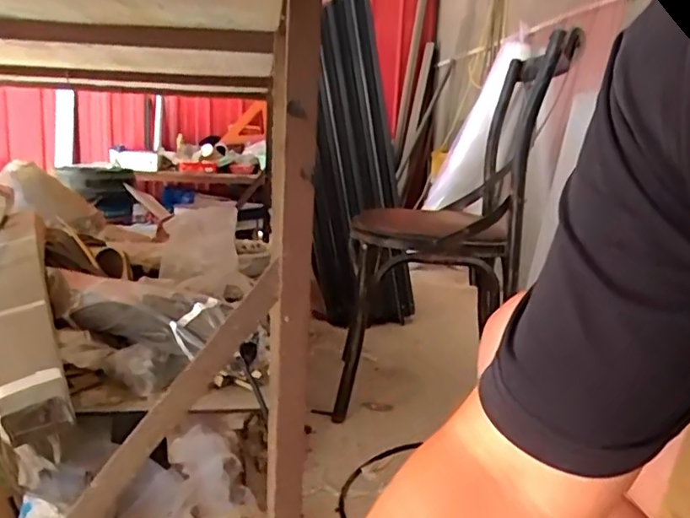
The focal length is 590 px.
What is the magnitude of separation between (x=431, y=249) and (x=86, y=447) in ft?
2.481

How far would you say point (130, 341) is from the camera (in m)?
1.043

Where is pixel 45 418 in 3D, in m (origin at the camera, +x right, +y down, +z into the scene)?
(-0.396, 0.211, 0.786)

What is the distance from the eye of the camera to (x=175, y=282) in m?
1.269

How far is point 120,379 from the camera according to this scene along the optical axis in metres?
0.946

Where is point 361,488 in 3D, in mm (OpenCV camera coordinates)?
(30, 422, 1092)

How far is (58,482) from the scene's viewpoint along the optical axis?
0.882 metres

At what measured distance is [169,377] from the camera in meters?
0.931

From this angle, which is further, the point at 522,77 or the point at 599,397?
the point at 522,77

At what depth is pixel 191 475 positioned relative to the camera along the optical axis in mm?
920

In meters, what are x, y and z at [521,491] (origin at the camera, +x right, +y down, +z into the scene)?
(0.097, 0.127, 0.326)

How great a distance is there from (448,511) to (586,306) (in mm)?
136

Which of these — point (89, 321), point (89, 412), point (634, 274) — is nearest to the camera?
point (634, 274)

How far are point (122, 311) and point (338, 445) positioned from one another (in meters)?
0.541

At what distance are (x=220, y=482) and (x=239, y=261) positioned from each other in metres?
0.761

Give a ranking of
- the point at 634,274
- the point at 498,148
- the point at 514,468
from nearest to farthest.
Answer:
the point at 634,274, the point at 514,468, the point at 498,148

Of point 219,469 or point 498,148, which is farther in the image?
point 498,148

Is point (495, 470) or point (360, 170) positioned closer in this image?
point (495, 470)

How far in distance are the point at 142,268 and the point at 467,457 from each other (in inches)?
54.11

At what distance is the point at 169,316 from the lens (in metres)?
0.943

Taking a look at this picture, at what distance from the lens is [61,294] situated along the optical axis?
121.4 centimetres

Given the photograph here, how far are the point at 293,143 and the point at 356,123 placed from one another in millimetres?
1486

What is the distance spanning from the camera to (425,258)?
1.320 metres
